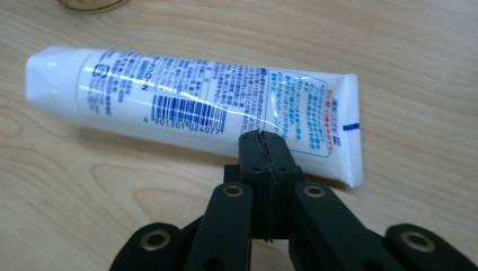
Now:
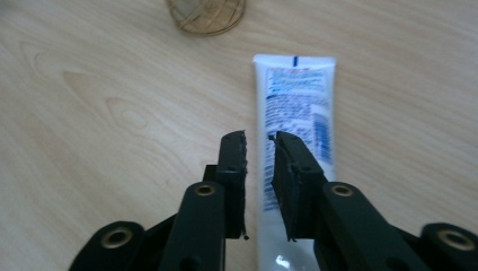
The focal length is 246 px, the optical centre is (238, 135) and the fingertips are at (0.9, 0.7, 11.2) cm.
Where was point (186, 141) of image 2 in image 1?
[73, 145]
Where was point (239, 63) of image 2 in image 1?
[139, 40]
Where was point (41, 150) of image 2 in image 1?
out of view
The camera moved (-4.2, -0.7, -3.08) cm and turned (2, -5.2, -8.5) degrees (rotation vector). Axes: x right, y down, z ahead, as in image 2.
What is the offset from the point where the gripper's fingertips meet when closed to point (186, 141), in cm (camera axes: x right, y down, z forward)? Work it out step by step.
Match in image 1: (73, 145)
Lens distortion: small
Without the rotation = (73, 145) rotated by (-2, 5.2, 8.5) degrees = (103, 131)
Disparity in x = 103 - 186 = -83 px
Pixels from centre = 103 - 238 = -135 px
Depth = (focal length * move right - pixels from centre * move ahead) / disparity = (246 * (-4.2) - (-135) * (-3.08)) / (-83) = (-1033.2 - 415.8) / (-83) = -1449 / (-83) = 17.5 cm
Right of the camera = (x - centre x) * depth / focal length = (186 - 238) * 17.5 / 246 = -3.7 cm
Down from the camera = (y - centre y) * depth / focal length = (141 - 135) * 17.5 / 246 = 0.4 cm
From the fingertips = (right, down, depth) - fingertips = (-3.7, 0.4, 17.5) - (0.9, 0.7, 11.2) = (-4.6, -0.3, 6.3) cm
Between the fingers? no
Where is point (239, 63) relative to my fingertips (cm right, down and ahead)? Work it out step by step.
Match in image 1: (139, 40)
Lens distortion: small
Without the rotation = (139, 40) rotated by (-2, 5.2, 8.5) degrees = (179, 41)
Disparity in x = 179 - 239 = -60 px
Pixels from centre = 179 - 238 = -59 px
Depth = (focal length * move right - pixels from centre * move ahead) / disparity = (246 * (-4.2) - (-59) * (-3.08)) / (-60) = (-1033.2 - 181.72) / (-60) = -1214.92 / (-60) = 20.2 cm
Right of the camera = (x - centre x) * depth / focal length = (239 - 238) * 20.2 / 246 = 0.1 cm
Down from the camera = (y - centre y) * depth / focal length = (63 - 135) * 20.2 / 246 = -5.9 cm
From the fingertips = (right, down, depth) - fingertips = (0.1, -5.9, 20.2) - (0.9, 0.7, 11.2) = (-0.8, -6.6, 9.0) cm
Between the fingers? no
